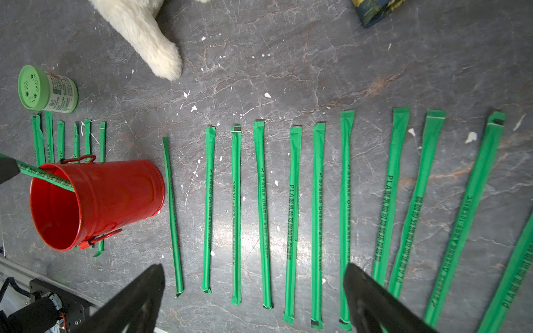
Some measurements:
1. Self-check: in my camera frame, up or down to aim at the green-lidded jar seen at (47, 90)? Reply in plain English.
It has to go up to point at the green-lidded jar seen at (47, 90).
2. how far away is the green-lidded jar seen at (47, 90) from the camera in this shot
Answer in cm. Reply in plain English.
It's 30.8 cm away.
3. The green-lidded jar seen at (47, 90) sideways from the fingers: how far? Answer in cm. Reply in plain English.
About 34.9 cm left.
